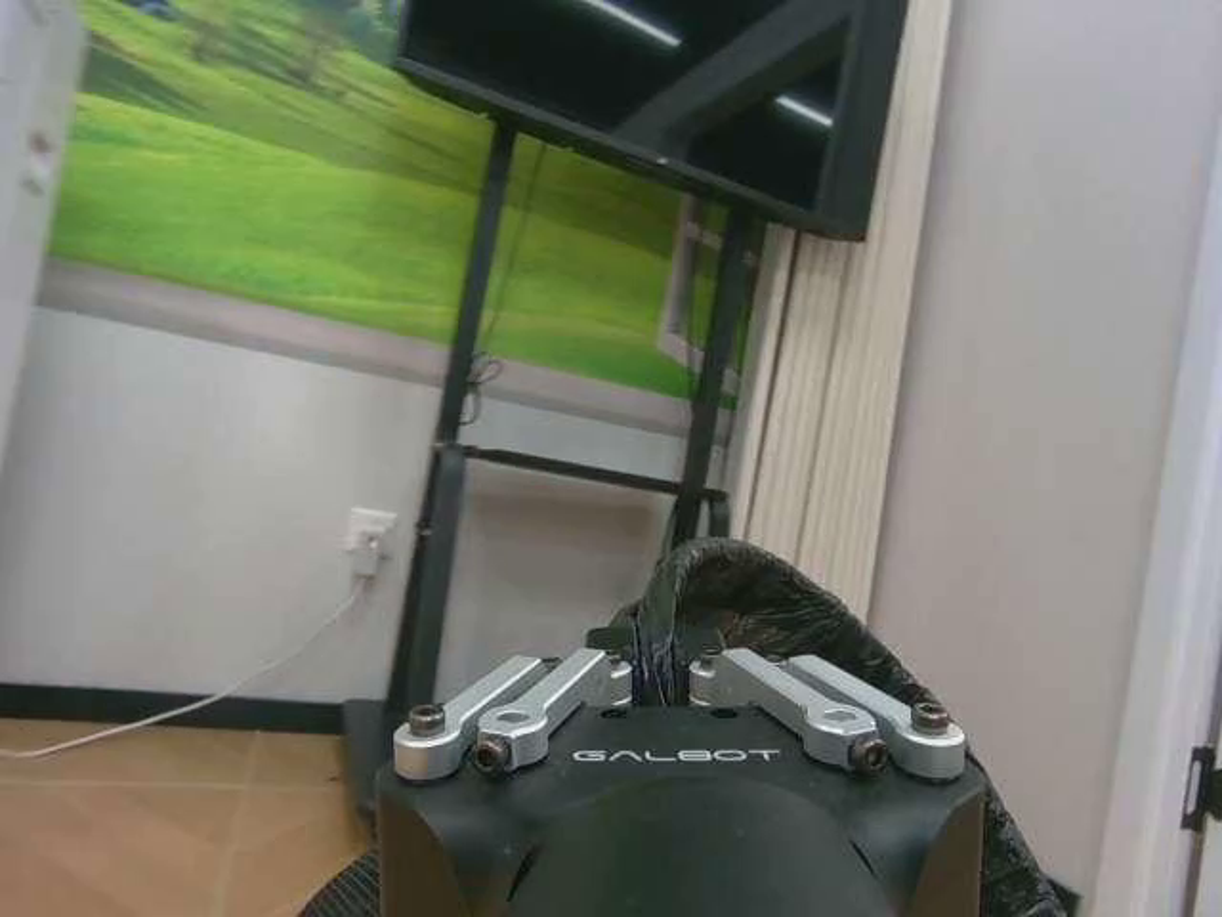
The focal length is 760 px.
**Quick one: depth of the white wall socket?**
It's roughly 143.7 cm from the lens.

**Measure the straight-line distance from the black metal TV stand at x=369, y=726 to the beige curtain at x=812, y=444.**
About 103.4 cm.

